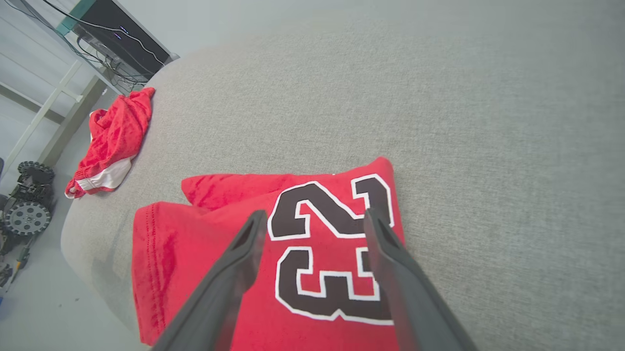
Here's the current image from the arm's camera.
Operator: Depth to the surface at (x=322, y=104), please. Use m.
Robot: 0.239m
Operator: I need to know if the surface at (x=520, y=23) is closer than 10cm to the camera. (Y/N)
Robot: N
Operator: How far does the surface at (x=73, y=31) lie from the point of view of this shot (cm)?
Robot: 130.1cm
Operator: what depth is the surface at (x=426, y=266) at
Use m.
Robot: 0.145m
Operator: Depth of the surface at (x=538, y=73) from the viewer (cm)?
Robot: 16.1cm
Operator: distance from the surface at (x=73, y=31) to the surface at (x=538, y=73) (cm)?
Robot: 209.7cm
